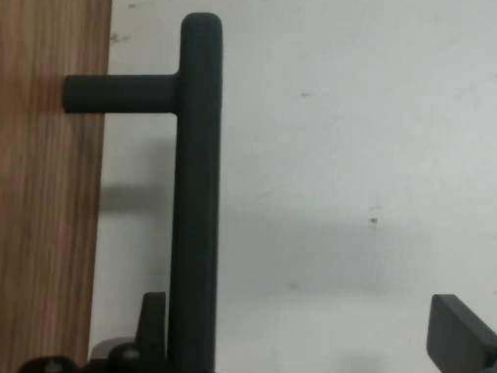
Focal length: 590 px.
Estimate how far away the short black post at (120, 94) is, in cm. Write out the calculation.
Physical size ≈ 1.2 cm
Edges: (120, 75), (120, 112)
Size in pixels = 112 - 75 = 37 px
Depth = focal length × physical size / size in pixels = 590 × 1.2 / 37 = 19.1 cm
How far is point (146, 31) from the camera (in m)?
0.281
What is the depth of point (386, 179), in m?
0.252
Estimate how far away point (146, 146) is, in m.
0.269
